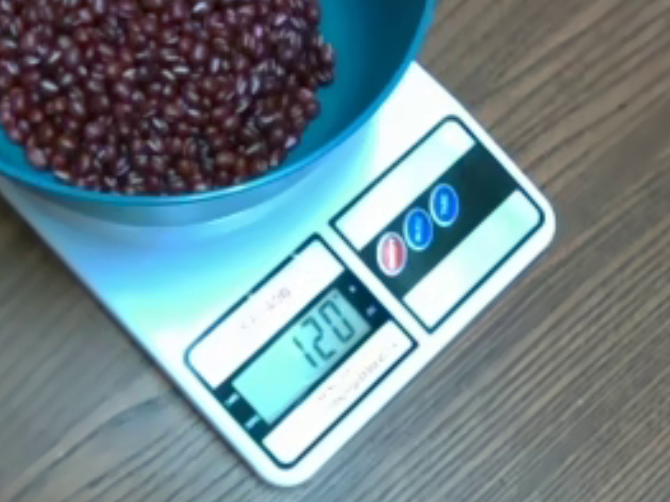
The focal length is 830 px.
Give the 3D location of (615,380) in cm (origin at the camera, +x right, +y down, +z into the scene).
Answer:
(10.7, 5.1, 32.6)

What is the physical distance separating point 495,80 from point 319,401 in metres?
0.160

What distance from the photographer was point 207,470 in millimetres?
291

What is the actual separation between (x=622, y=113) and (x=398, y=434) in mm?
169

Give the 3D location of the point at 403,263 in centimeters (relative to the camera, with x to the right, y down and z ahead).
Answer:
(2.4, 0.5, 30.9)

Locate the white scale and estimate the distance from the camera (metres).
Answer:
[345,312], 0.300 metres

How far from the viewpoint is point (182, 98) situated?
279 mm

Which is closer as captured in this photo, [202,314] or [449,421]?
[202,314]

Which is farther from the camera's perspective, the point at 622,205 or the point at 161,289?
the point at 622,205

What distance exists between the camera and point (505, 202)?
1.064 ft

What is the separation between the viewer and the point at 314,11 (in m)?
0.307

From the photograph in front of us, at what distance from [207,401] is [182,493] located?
37mm

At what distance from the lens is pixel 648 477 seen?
31.5 cm

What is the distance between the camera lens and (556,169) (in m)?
0.352

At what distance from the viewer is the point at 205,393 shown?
28.2 centimetres

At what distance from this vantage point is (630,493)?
1.024ft

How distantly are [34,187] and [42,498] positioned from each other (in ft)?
0.413

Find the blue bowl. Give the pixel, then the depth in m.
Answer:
(141,19), 0.282 m

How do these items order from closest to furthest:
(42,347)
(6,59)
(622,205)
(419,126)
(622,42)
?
(6,59)
(42,347)
(419,126)
(622,205)
(622,42)
